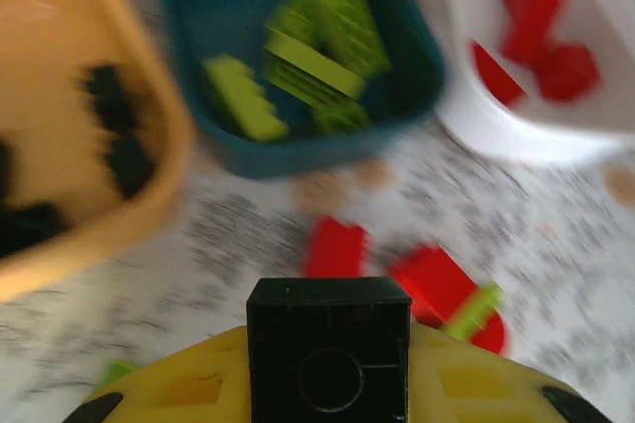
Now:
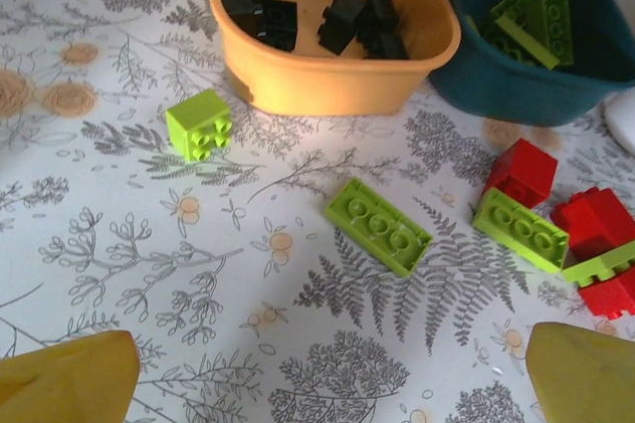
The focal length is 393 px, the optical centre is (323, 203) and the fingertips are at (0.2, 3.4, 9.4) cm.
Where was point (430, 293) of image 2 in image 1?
out of view
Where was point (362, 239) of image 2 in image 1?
out of view
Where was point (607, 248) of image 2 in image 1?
[439, 324]
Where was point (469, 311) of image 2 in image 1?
out of view
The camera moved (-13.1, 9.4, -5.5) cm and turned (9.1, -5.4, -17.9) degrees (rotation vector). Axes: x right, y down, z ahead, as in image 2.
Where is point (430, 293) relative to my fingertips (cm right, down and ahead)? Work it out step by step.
Match in image 1: out of view, so can't triangulate
Depth by eye ≈ 24.1 cm
Right of the camera = (x - centre x) × depth / focal length = (430 - 323) × 24.1 / 393 = 6.6 cm
Down from the camera = (y - centre y) × depth / focal length = (293 - 203) × 24.1 / 393 = 5.5 cm
From the fingertips = (right, down, depth) - fingertips = (6.6, 5.5, 24.1) - (0.2, 3.4, 9.4) = (6.4, 2.1, 14.7) cm
Between the fingers? no
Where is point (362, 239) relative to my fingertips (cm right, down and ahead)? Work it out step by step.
Match in image 1: out of view, so can't triangulate
Depth by eye ≈ 23.3 cm
Right of the camera = (x - centre x) × depth / focal length = (362 - 323) × 23.3 / 393 = 2.3 cm
Down from the camera = (y - centre y) × depth / focal length = (239 - 203) × 23.3 / 393 = 2.1 cm
From the fingertips = (right, down, depth) - fingertips = (2.3, 2.1, 23.3) - (0.2, 3.4, 9.4) = (2.1, -1.3, 13.9) cm
Between the fingers? no
